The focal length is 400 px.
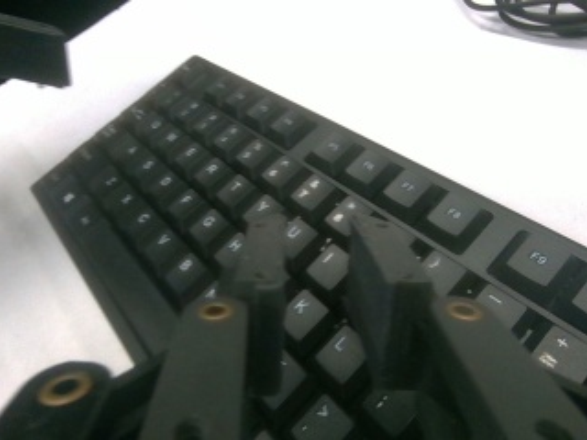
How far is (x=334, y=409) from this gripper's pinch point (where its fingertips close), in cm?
4.6

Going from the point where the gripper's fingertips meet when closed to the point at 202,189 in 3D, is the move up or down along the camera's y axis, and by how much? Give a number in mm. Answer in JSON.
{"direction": "up", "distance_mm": 22}

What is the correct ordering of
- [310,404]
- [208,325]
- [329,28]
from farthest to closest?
[329,28] → [310,404] → [208,325]

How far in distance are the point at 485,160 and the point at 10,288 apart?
0.777ft

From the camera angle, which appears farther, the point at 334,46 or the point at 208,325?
the point at 334,46

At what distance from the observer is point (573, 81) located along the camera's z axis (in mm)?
181

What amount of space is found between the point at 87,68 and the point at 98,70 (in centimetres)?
1.4

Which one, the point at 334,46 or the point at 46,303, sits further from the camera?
the point at 334,46

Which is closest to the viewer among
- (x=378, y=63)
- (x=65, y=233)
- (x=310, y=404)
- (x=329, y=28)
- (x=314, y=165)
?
(x=310, y=404)

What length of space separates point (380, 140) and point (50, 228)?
0.18 meters

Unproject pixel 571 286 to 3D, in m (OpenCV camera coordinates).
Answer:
(0.079, 0.019, 0.115)

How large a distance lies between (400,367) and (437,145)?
12.6cm

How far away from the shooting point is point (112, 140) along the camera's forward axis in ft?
0.72

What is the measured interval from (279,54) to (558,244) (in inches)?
7.60

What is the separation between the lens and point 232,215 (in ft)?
0.55

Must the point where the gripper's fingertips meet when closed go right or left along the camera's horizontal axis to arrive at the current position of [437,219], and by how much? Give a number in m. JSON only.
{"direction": "right", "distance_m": 0.044}

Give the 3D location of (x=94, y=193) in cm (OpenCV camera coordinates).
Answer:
(-10.2, -1.4, 20.0)

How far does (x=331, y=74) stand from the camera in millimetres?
227

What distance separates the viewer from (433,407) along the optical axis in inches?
2.82

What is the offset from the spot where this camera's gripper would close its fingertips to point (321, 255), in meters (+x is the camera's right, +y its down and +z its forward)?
(0.005, 0.004, 0.030)

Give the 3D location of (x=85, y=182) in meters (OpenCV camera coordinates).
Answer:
(-0.111, -0.020, 0.208)

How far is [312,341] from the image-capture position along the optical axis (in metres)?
0.13

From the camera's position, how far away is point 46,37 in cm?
16.2

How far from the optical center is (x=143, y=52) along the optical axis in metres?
0.30

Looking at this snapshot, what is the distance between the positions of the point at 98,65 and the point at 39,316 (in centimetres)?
21.4

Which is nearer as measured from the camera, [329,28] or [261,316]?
[261,316]

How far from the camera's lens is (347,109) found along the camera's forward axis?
0.21 m
